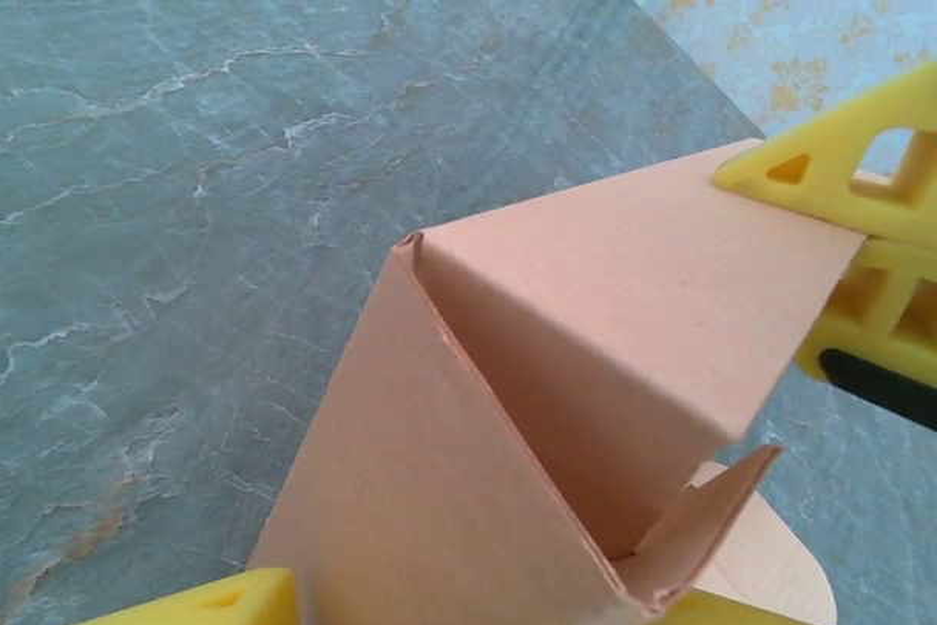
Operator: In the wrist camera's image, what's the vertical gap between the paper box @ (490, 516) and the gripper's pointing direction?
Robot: up: 0.027 m
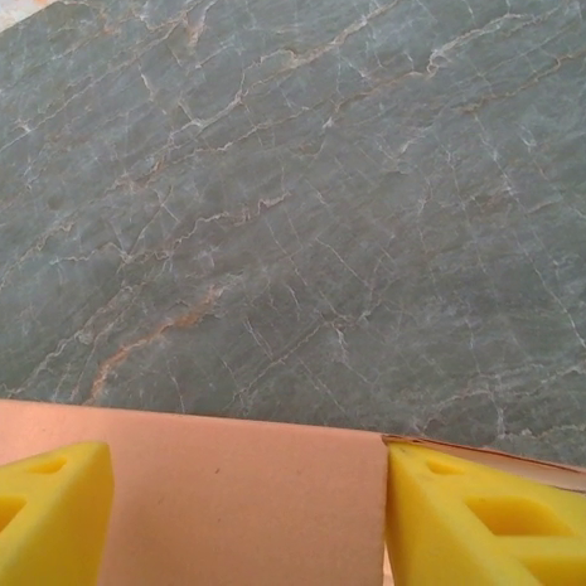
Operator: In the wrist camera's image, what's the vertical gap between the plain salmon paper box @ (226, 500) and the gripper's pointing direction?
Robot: down: 0.006 m
